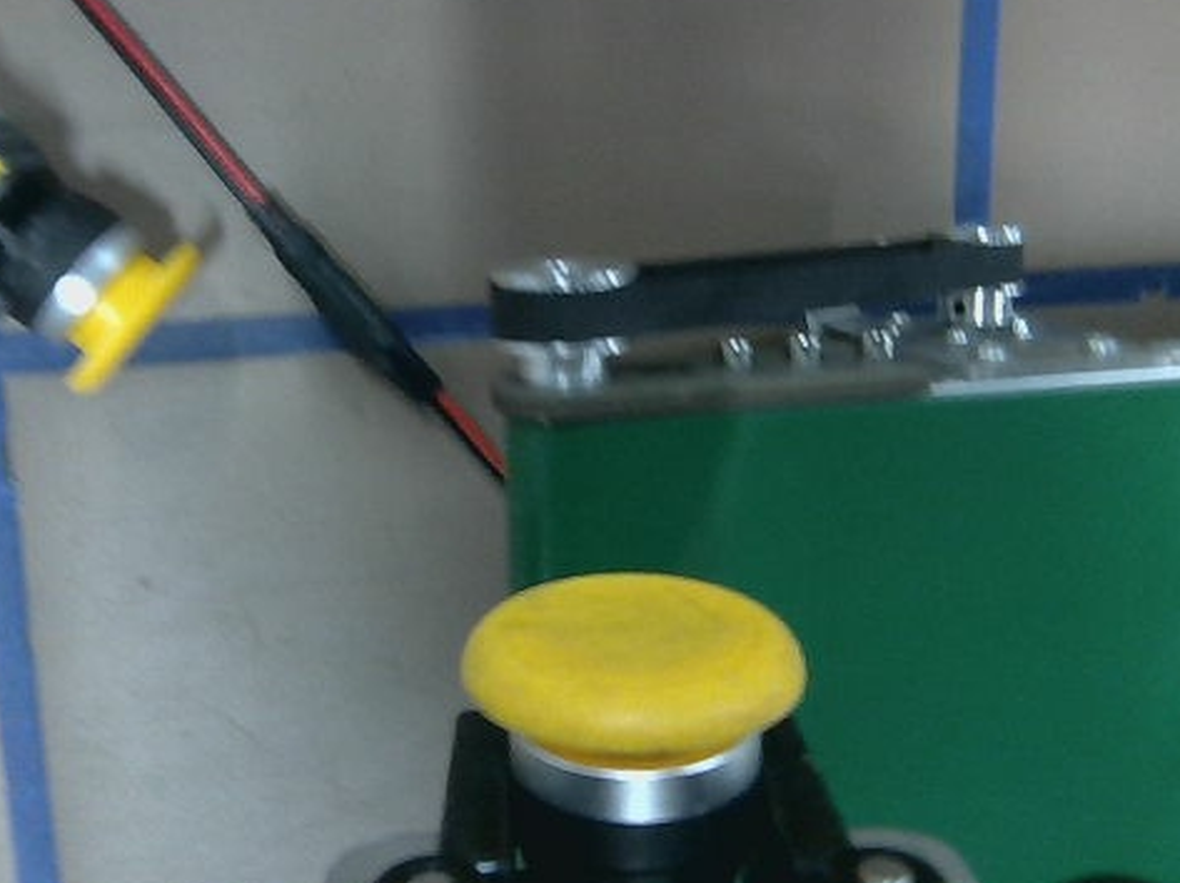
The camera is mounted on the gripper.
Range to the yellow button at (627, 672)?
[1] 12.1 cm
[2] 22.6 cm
1

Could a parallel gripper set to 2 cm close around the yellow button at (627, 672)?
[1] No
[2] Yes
1

